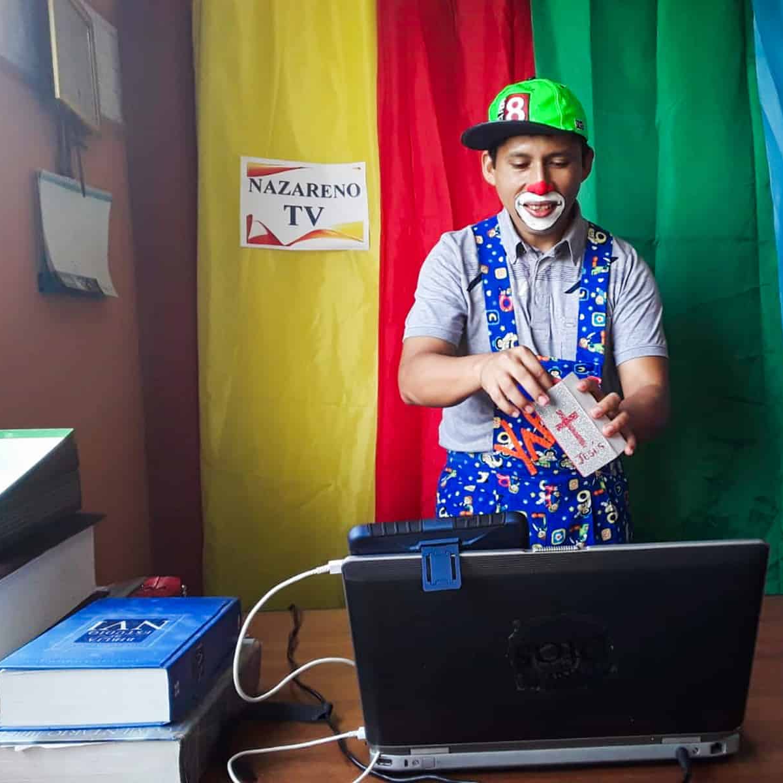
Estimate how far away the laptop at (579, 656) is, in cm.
65.4
